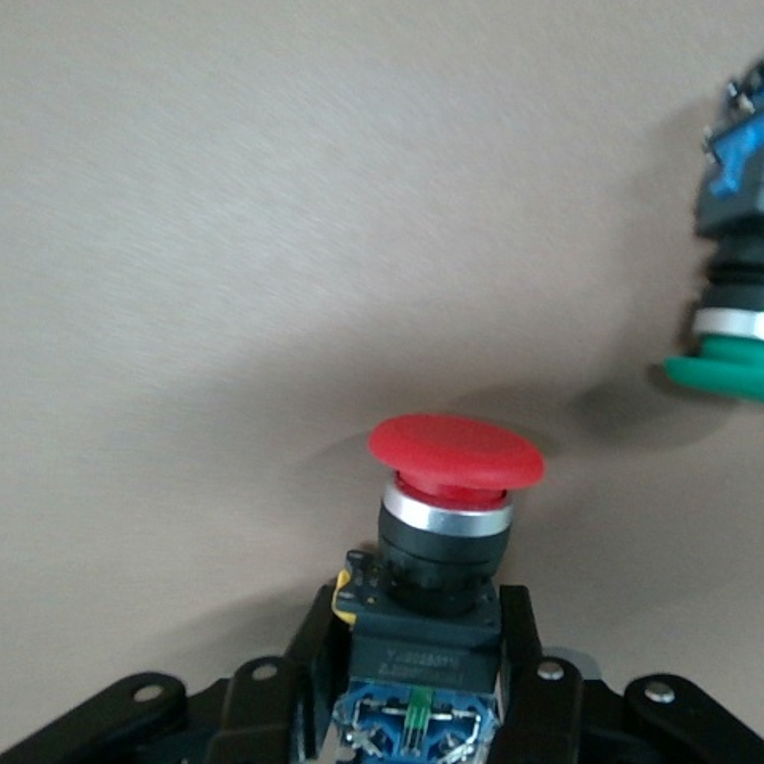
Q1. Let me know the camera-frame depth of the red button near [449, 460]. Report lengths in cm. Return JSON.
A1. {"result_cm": 13}

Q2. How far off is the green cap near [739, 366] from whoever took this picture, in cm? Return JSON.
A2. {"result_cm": 14}

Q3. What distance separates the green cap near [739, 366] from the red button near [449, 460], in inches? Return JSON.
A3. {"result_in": 3}

